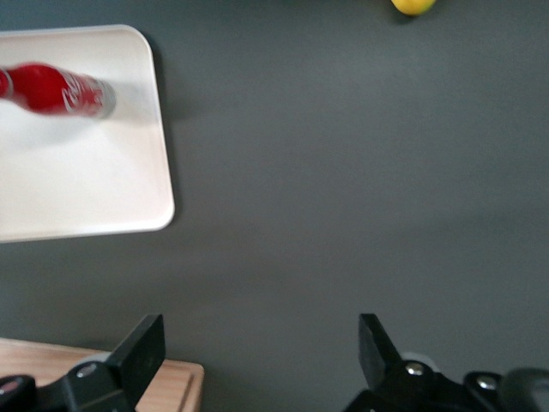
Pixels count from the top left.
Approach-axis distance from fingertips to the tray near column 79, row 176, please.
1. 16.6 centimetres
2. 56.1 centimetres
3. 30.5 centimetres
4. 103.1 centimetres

3

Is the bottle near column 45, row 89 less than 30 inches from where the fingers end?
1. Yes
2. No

1

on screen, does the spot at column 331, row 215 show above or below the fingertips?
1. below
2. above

2

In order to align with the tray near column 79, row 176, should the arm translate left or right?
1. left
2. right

1

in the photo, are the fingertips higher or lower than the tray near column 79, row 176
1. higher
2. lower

2

